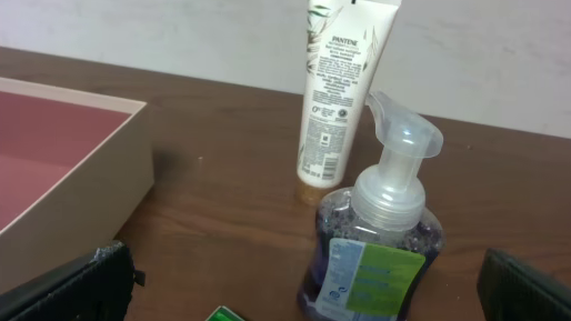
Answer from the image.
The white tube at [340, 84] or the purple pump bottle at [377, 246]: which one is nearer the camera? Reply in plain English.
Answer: The closer one is the purple pump bottle.
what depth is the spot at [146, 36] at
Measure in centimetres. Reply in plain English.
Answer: 59.0 centimetres or so.
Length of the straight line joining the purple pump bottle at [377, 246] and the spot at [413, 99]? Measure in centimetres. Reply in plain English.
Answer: Roughly 44.1 centimetres in a straight line.
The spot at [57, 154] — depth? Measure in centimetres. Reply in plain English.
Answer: About 37.7 centimetres.
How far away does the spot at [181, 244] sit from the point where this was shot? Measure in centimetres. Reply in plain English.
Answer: I'd say 31.8 centimetres.
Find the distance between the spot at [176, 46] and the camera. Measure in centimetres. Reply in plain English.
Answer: Close to 59.3 centimetres.
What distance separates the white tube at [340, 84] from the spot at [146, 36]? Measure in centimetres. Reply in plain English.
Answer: Approximately 41.8 centimetres.
